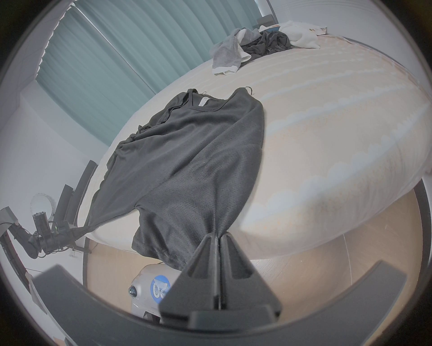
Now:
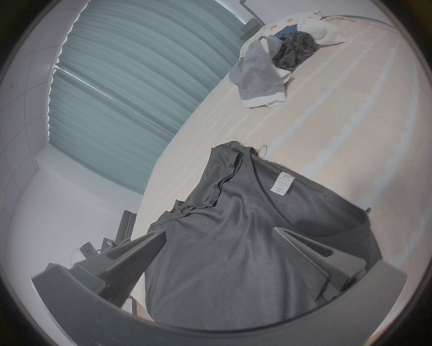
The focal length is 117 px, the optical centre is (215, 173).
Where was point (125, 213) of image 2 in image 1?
[89, 164]
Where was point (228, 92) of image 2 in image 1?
[212, 65]
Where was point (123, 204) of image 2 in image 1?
[90, 154]
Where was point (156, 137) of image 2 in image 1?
[139, 92]
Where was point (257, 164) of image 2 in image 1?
[194, 96]
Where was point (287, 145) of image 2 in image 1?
[216, 90]
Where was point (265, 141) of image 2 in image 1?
[208, 90]
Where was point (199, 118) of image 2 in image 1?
[182, 80]
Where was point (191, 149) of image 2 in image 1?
[165, 99]
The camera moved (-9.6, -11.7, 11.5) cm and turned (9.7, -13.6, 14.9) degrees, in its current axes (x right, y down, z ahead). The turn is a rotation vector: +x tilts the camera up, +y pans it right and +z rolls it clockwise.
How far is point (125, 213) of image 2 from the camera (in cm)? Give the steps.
In image 1: (89, 164)
Lens distortion: too large to triangulate
Estimated depth ≈ 188.6 cm
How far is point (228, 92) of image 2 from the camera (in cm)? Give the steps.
In image 1: (212, 65)
Lens distortion: too large to triangulate
Estimated depth ≈ 53.2 cm
